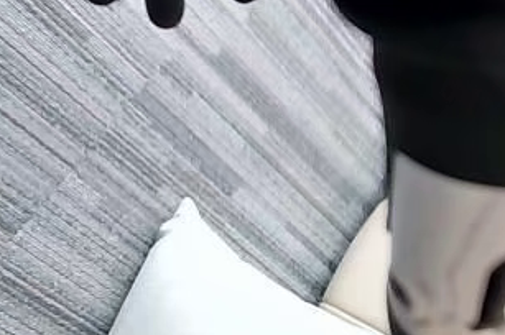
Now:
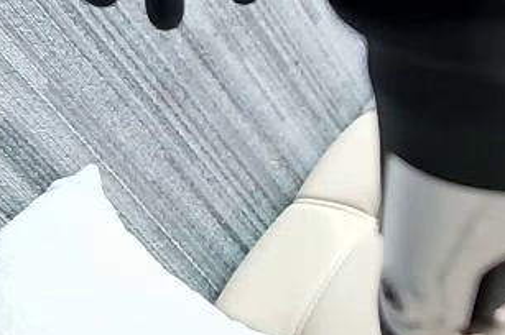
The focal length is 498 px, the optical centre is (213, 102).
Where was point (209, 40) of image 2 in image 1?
out of view
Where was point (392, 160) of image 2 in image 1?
on the gripper
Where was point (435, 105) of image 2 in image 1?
on the gripper
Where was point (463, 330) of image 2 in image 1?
on the gripper
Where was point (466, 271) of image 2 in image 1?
on the gripper
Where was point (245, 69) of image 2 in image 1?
out of view
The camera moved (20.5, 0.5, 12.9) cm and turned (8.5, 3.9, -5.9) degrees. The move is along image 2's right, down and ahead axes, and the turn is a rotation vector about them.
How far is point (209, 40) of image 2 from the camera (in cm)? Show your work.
In image 1: out of view, so can't triangulate
Estimated depth ≈ 73.6 cm
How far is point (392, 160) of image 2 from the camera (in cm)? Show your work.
In image 1: it moves with the camera, so can't triangulate
Estimated depth ≈ 7.5 cm
